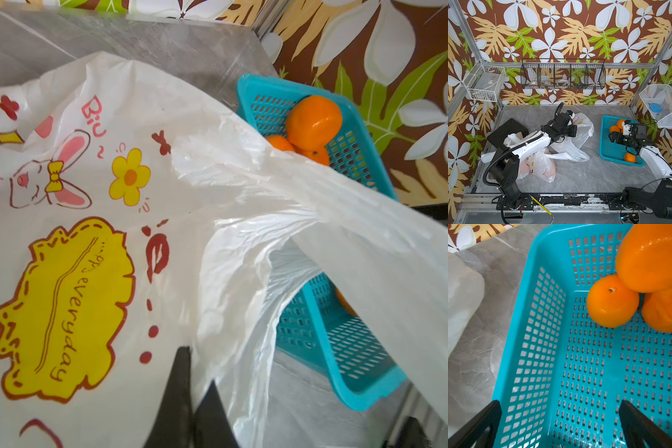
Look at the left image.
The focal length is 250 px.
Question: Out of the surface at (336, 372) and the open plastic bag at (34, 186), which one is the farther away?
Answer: surface at (336, 372)

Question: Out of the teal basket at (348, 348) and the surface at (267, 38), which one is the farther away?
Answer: surface at (267, 38)

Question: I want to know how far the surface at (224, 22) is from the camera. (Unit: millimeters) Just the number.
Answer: 546

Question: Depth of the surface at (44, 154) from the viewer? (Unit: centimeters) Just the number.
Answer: 18.7

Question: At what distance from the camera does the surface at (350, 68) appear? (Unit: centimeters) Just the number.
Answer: 53.7

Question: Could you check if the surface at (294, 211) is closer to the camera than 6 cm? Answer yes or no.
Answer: No.

